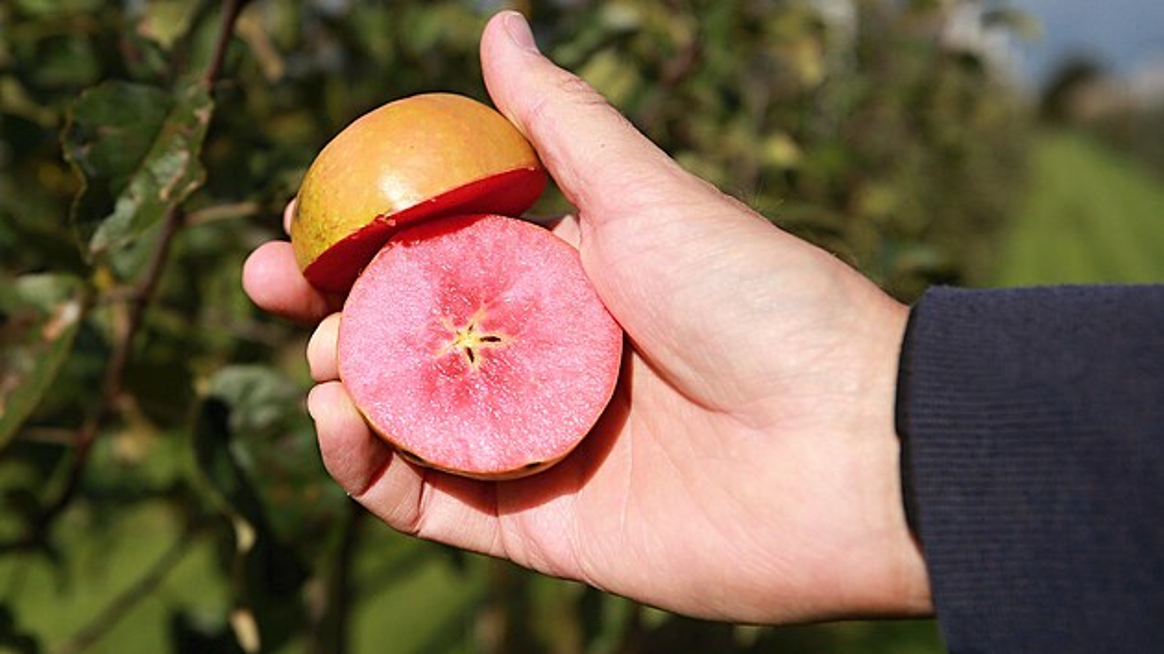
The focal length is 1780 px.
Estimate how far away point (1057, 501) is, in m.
0.467
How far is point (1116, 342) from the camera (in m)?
0.473
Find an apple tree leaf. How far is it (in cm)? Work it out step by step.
Pixel: (133, 161)
Endpoints: (95, 261), (159, 89)
Size in the image = sqrt((159 - 95)^2 + (261 - 89)^2) = 184 px
True size ≈ 5.2 cm
Depth = focal length * true size / size in the image = 1780 * 5.2 / 184 = 50.3 cm
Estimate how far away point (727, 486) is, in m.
0.520
